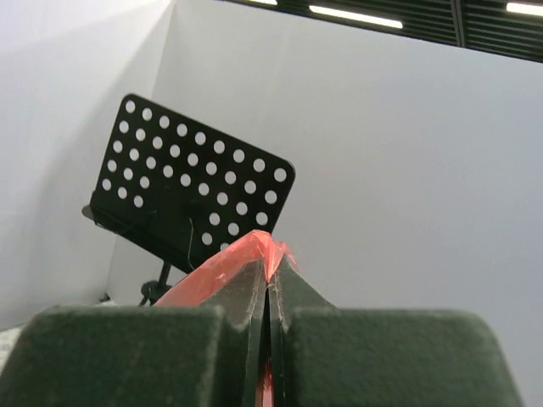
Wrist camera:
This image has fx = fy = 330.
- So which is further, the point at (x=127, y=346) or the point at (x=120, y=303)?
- The point at (x=120, y=303)
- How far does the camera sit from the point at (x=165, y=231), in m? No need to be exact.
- 0.66 metres
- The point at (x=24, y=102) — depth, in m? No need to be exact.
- 0.73 metres
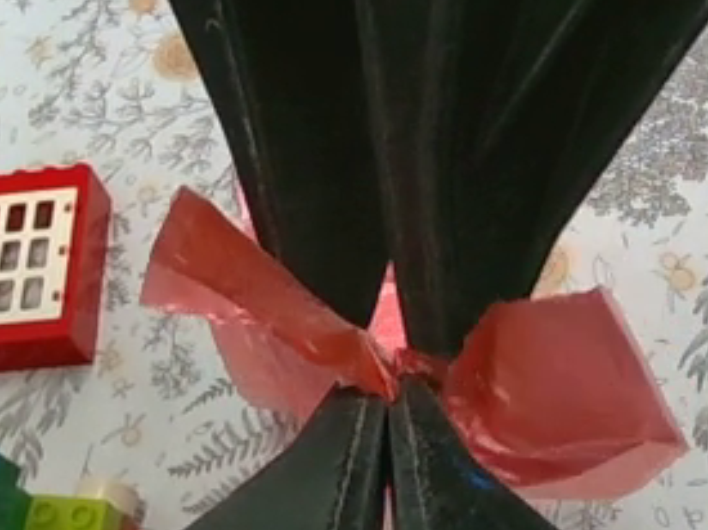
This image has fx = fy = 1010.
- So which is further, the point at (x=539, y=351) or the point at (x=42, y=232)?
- The point at (x=42, y=232)
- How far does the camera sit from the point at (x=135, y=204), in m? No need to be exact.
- 0.54 metres
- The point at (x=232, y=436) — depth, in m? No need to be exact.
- 0.46 metres
